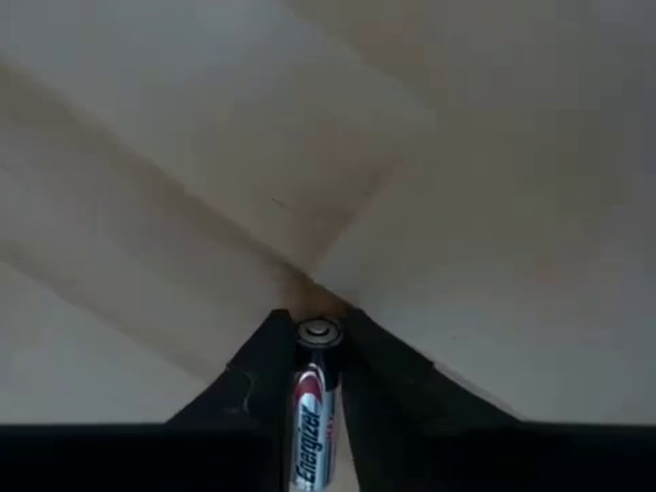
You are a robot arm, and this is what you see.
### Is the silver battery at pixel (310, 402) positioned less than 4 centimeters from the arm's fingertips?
Yes.

